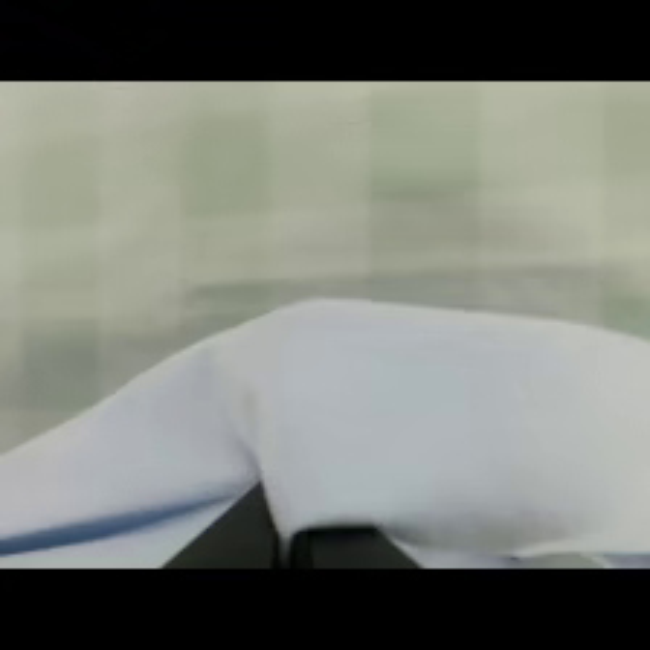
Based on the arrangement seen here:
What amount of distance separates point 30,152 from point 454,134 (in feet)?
0.597

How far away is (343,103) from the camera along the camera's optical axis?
25.0 centimetres

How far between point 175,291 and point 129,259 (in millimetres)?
26

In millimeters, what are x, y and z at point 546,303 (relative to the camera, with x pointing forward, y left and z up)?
(227, -90, 20)

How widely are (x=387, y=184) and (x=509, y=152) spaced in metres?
0.042

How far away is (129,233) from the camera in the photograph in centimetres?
27.7

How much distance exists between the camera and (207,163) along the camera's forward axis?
0.874 feet

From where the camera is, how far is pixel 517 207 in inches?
8.94

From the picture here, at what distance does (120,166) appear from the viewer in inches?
10.99

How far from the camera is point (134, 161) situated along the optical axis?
10.90 inches

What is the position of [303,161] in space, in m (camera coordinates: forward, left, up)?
(0.254, -0.008, 0.077)

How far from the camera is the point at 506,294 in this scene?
0.230 metres

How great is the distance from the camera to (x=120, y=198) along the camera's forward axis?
0.915 feet

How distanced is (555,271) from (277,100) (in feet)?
0.403

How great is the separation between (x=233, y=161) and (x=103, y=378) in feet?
0.343

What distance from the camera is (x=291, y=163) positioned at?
255 mm

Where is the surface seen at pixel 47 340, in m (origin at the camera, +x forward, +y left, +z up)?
(0.289, 0.102, 0.009)

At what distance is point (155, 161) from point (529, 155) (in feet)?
0.475
